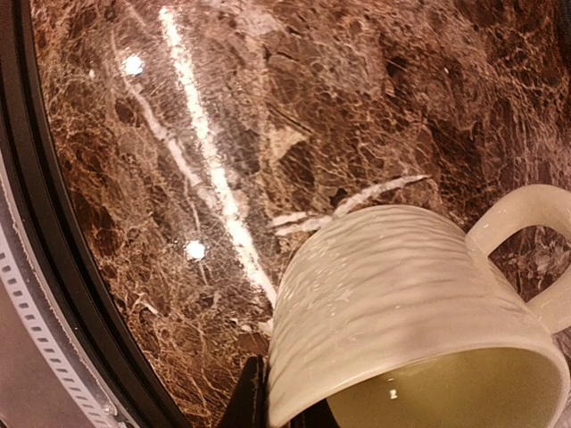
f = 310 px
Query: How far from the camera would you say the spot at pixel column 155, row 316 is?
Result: Approx. 6.3 in
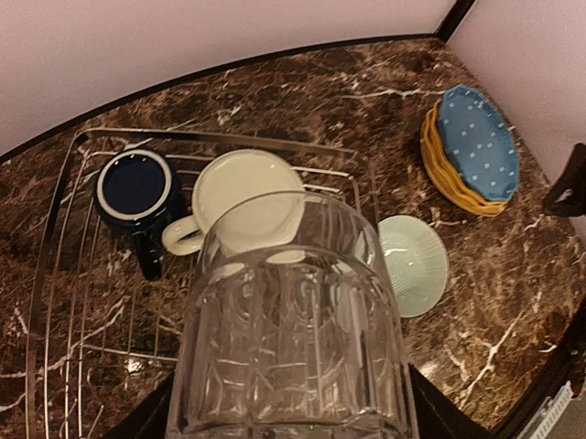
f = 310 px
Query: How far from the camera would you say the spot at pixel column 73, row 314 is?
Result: Approx. 11.8 in
